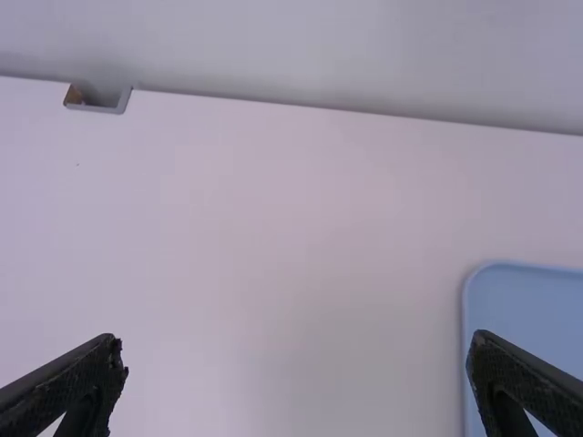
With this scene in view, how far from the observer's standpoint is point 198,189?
0.324 meters

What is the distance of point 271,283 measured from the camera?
0.963ft

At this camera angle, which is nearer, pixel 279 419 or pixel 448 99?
pixel 279 419

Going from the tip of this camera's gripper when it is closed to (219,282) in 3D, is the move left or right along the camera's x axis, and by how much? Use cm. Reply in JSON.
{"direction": "left", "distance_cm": 6.0}

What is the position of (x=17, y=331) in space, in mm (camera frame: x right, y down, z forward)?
(-218, 86, 280)

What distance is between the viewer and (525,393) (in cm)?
7.2

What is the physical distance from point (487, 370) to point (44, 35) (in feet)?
1.457

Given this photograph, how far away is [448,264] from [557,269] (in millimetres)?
86

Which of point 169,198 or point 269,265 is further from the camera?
point 169,198

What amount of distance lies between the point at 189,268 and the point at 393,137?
225 millimetres

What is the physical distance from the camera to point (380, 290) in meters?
0.291

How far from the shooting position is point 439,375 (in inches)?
10.57

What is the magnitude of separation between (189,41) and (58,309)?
25.9 cm

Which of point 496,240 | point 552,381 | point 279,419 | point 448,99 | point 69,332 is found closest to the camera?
point 552,381

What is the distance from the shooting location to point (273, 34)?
12.18 inches

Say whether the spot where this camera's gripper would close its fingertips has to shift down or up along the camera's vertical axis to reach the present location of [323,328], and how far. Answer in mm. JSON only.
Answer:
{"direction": "down", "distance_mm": 48}

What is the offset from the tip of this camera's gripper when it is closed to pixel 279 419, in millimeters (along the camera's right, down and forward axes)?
(-11, 108, 164)

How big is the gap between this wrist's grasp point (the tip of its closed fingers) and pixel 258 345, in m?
0.193

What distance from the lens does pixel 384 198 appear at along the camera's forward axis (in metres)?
0.321

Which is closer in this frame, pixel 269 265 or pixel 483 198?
pixel 269 265

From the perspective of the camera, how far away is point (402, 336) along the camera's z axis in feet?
0.914

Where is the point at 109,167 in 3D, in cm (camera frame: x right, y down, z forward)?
(-17.1, -5.1, 33.2)

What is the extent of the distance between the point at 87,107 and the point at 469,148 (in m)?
0.378

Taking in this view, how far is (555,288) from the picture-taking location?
11.38 inches

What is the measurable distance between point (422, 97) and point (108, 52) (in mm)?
315

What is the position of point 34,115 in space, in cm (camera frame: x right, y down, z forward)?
(-25.9, -10.8, 35.4)

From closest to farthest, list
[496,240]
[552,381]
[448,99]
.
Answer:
[552,381] < [496,240] < [448,99]
